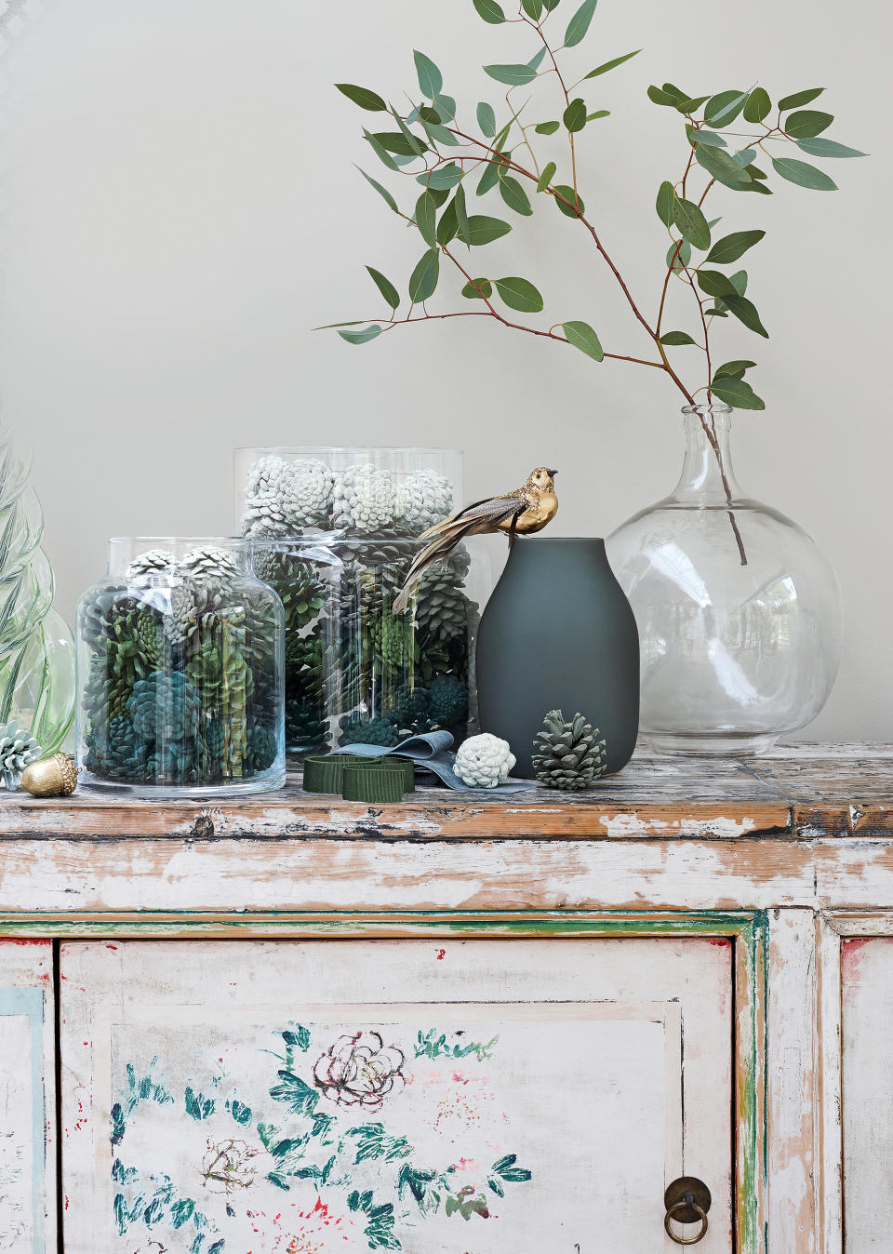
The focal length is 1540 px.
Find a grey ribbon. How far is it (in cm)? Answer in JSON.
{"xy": [433, 761], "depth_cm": 124.4}
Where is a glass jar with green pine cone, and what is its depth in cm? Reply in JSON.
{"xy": [356, 591], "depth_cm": 128.7}
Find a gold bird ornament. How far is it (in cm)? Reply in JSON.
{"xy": [486, 521], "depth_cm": 126.5}
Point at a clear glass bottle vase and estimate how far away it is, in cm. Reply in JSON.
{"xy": [726, 607], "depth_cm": 134.9}
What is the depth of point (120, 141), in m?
1.59
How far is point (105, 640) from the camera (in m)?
1.20
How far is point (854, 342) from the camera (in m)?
1.60
